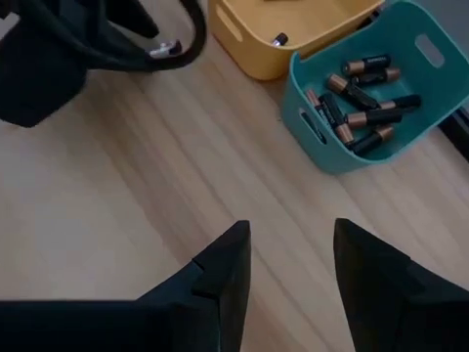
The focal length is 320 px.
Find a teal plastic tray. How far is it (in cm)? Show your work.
Location: (435, 98)
Opposite edges: (296, 139), (444, 31)
Size in the image = sqrt((444 - 296)^2 + (139 - 31)^2) = 183 px
Real size ≈ 15.6 cm
Distance = focal length * real size / size in the image = 320 * 15.6 / 183 = 27.3 cm
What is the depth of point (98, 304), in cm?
3.6
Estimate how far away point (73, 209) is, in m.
0.222
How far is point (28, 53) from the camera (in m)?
0.153
